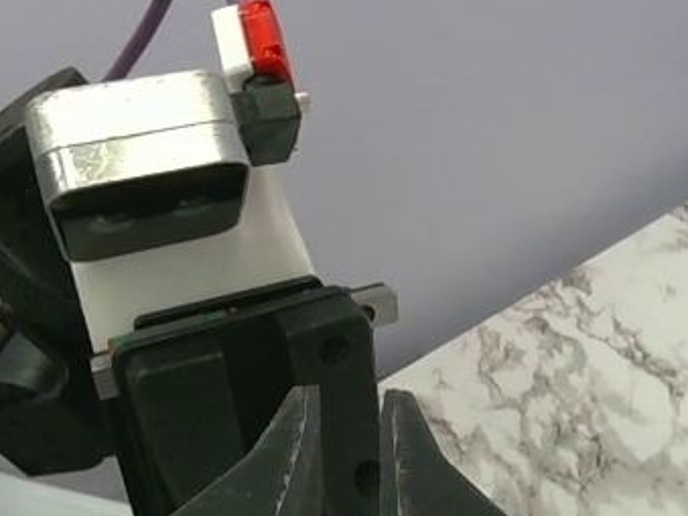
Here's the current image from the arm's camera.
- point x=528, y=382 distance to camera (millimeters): 626
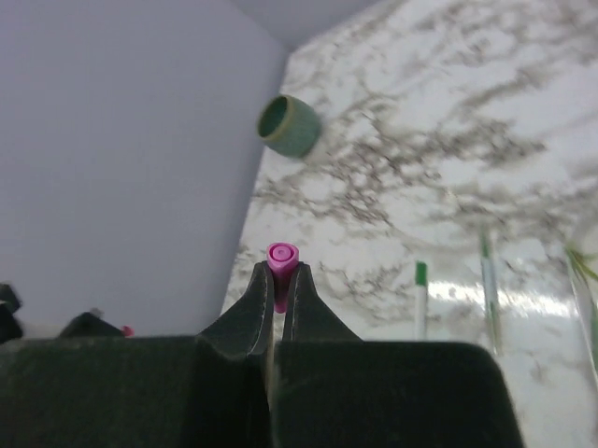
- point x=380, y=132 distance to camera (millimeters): 585
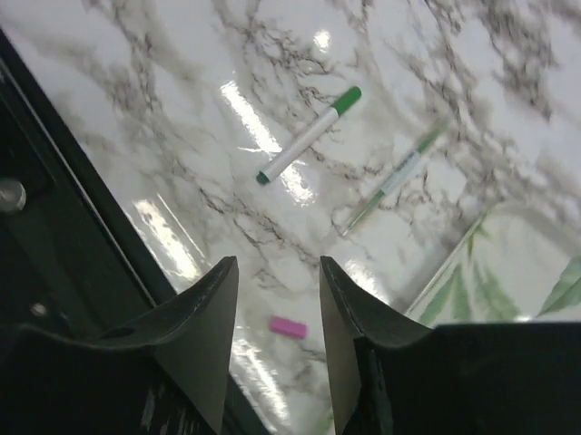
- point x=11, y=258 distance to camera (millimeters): 301
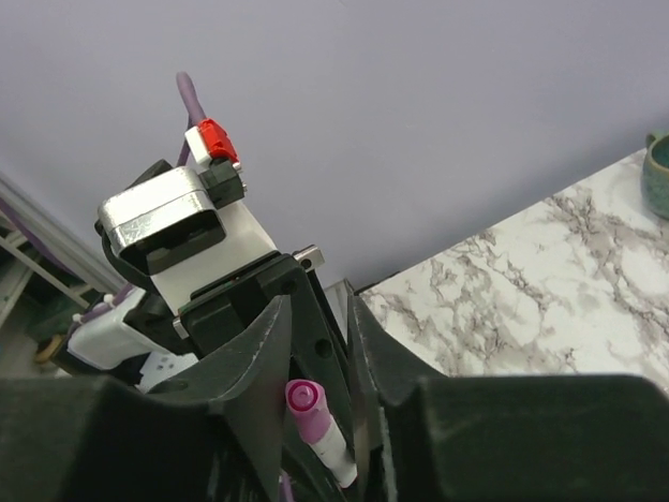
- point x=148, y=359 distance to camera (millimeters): 501
